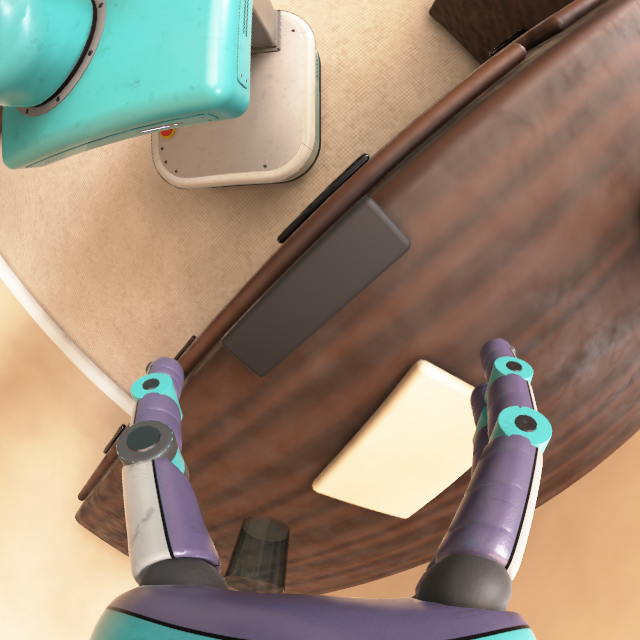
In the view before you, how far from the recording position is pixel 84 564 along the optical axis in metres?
0.678

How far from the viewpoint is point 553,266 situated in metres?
0.226

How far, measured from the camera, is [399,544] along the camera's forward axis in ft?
1.340

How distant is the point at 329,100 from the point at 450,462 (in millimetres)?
968

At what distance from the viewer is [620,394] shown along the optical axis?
0.905 ft

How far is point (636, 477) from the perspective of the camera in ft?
1.998

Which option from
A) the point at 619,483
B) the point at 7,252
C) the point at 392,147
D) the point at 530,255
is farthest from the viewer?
the point at 7,252

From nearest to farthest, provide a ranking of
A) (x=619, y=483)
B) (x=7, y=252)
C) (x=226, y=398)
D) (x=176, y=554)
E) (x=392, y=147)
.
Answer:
(x=176, y=554) < (x=392, y=147) < (x=226, y=398) < (x=619, y=483) < (x=7, y=252)

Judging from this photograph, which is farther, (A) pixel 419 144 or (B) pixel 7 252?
(B) pixel 7 252

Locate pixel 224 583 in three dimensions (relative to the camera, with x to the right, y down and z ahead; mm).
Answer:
(-18, 50, 46)

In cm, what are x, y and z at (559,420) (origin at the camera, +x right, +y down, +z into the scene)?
(27.9, 11.7, 29.4)

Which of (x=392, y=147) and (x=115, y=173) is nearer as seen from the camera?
(x=392, y=147)

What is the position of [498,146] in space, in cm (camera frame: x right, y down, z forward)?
(13.4, -13.0, 19.3)

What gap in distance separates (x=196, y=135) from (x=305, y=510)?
31.98 inches

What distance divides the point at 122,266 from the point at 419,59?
1268mm

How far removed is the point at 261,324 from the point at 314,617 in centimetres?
23.1

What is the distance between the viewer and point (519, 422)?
2.52 inches

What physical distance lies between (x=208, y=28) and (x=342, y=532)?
585mm

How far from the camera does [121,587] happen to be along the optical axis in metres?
0.714

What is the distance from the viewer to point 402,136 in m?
0.243

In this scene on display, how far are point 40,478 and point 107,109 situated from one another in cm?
126.1

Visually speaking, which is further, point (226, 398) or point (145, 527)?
point (226, 398)

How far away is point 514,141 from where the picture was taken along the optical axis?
0.622 ft
